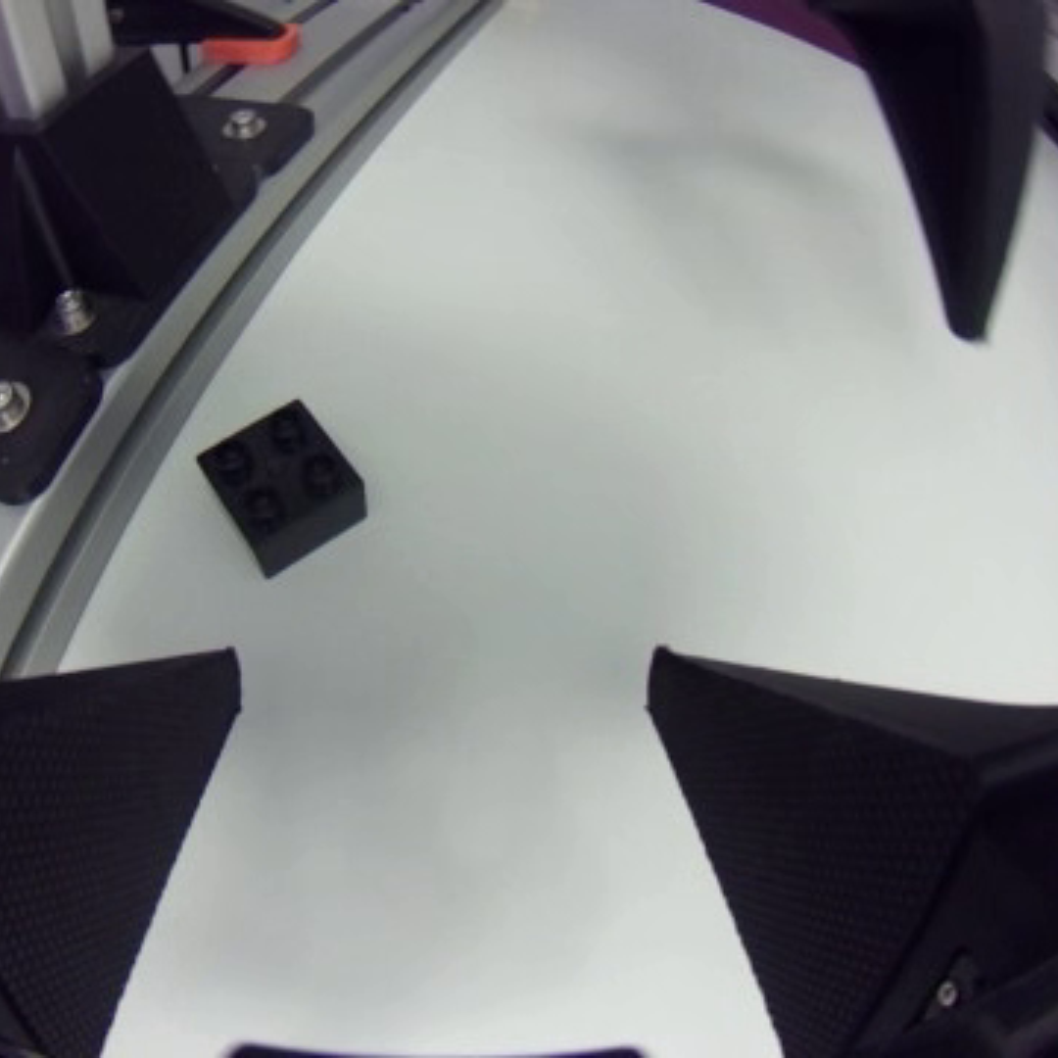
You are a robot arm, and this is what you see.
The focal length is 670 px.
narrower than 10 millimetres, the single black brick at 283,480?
No
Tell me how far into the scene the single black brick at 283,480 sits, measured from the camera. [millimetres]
161 millimetres from the camera.
